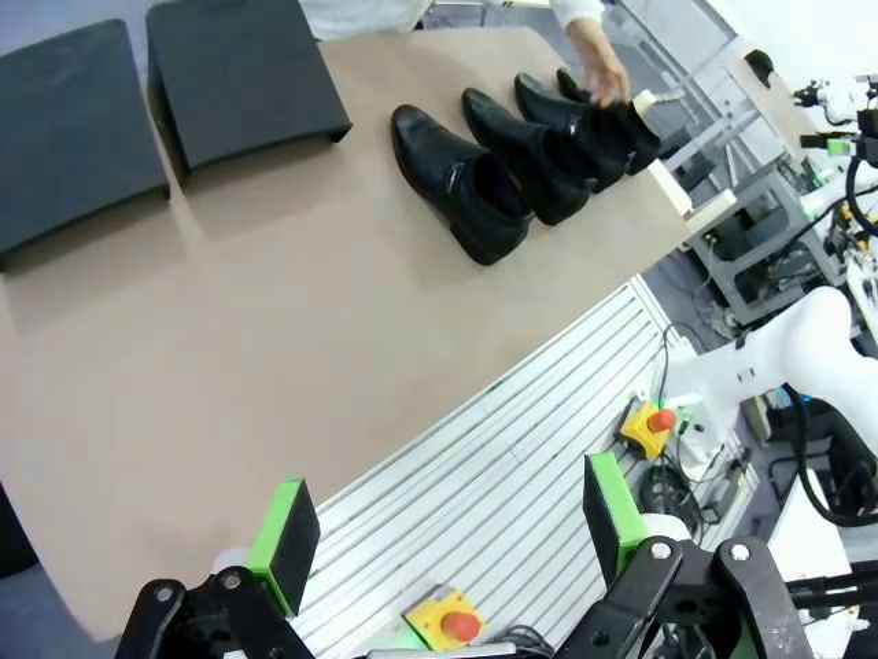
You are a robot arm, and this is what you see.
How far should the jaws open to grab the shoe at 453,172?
About 4.1 in across.
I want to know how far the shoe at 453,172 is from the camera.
Around 23.9 in.
